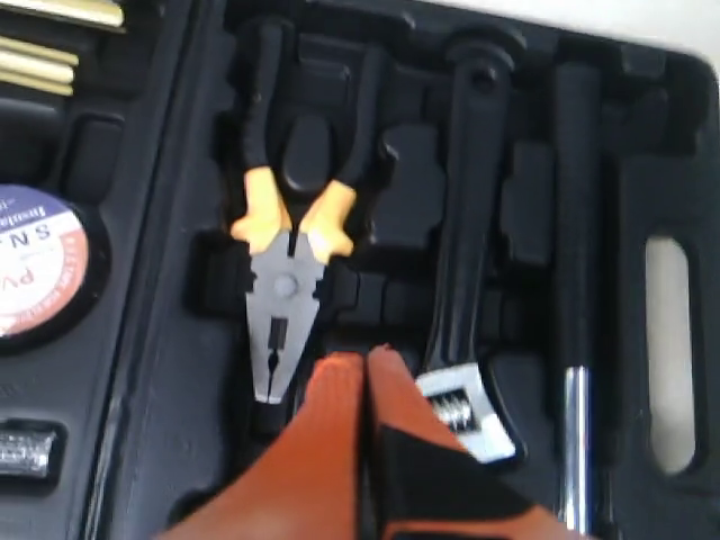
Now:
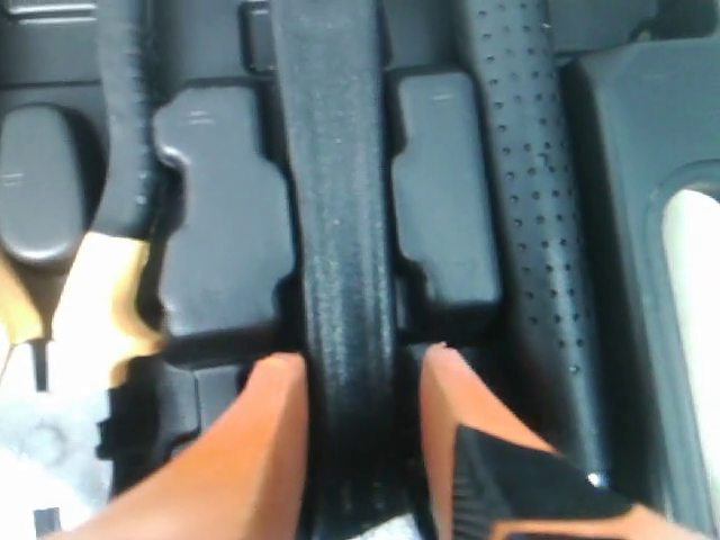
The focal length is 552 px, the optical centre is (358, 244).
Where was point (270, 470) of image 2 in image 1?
on the gripper
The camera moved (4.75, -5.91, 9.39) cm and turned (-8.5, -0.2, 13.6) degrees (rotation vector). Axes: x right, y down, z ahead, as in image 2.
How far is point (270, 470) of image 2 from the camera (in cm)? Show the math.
Match in image 1: it moves with the camera, so can't triangulate
Depth by eye ≈ 7.6 cm
